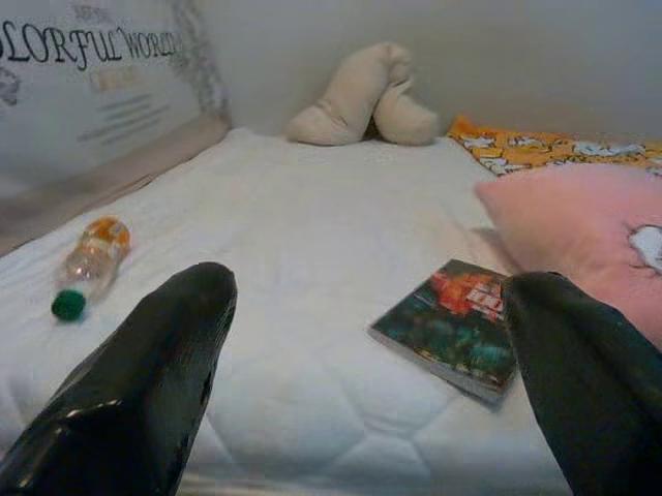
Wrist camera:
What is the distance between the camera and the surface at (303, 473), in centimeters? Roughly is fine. approximately 37cm
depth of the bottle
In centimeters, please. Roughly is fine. approximately 49cm
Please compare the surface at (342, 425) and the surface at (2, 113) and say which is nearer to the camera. the surface at (342, 425)
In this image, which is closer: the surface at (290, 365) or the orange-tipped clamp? I can't see the orange-tipped clamp here.
